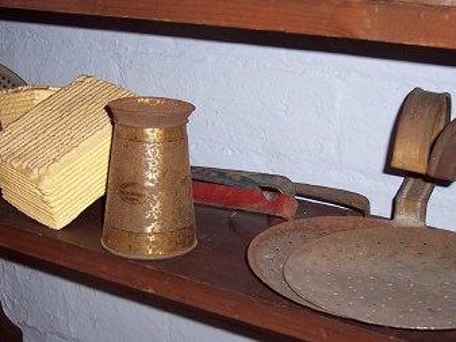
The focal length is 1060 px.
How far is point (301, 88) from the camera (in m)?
0.918
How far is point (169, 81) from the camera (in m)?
0.998
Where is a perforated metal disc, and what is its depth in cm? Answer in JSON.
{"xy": [414, 279], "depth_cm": 75.8}
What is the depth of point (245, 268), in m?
0.783
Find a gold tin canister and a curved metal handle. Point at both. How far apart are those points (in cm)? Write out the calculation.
Gold tin canister: pixel (149, 180), depth ≈ 78.0 cm
Curved metal handle: pixel (417, 152), depth ≈ 73.6 cm
Gap in the image plane ≈ 19.0 cm
Depth gap = 78.0 − 73.6 = 4.4 cm
Straight-line distance = √(gap in the image plane² + depth gap²) = √(19.0² + 4.4²) = 19.5 cm
